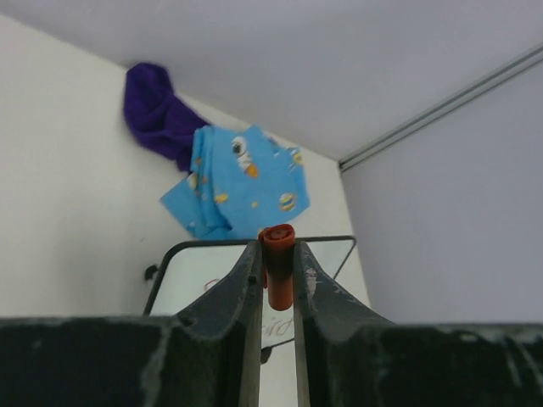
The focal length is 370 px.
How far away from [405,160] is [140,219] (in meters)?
0.660

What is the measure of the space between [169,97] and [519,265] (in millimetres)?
719

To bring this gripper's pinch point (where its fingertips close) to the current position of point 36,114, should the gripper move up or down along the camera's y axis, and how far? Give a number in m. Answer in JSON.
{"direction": "up", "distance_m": 0.135}

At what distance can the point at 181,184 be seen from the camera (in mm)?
598

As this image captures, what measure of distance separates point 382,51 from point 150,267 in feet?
1.821

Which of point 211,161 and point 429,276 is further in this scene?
point 429,276

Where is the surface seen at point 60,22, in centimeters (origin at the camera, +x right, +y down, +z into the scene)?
(-30.9, -26.6, 54.4)

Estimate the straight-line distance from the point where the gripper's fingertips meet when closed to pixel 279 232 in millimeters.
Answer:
11

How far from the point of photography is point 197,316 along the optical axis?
7.8cm

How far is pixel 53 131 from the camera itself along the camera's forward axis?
49.4cm

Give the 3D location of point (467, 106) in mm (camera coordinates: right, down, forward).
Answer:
(448, -222, 817)

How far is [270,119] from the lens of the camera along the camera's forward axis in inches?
32.21

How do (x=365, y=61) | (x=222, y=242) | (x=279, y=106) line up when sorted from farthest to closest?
1. (x=279, y=106)
2. (x=365, y=61)
3. (x=222, y=242)

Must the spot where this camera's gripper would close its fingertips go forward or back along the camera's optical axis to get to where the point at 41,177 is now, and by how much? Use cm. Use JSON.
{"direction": "forward", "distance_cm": 31.0}

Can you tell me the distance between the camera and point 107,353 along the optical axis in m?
0.033

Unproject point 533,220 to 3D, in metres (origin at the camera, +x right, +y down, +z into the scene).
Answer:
(0.504, 0.033, 0.684)

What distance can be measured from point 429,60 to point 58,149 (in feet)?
2.205

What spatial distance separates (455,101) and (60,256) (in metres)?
0.829

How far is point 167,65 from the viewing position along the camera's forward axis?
0.644m

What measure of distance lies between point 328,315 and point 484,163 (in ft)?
2.727

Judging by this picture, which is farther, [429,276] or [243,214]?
[429,276]

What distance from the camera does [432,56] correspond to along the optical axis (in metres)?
0.707

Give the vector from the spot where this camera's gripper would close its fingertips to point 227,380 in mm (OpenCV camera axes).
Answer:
(-10, 9, -92)

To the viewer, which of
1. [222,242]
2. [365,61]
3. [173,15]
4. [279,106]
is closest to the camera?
[222,242]

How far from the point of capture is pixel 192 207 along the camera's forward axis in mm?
594

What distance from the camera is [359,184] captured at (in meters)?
1.001

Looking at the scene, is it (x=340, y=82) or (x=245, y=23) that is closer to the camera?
(x=245, y=23)
